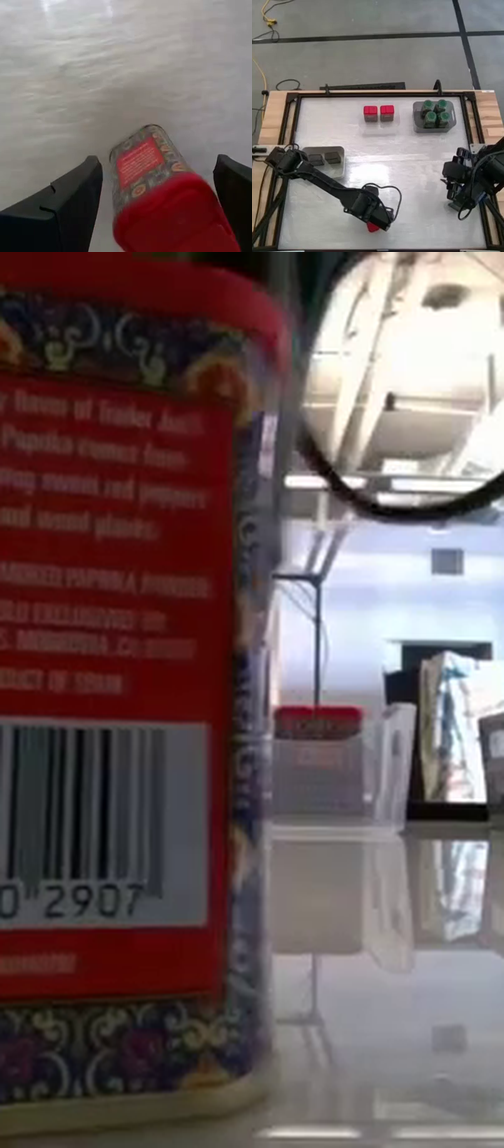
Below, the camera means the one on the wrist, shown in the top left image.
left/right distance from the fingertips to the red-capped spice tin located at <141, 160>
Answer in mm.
left by 7 millimeters

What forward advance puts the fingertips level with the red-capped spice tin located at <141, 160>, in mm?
roughly 24 millimeters

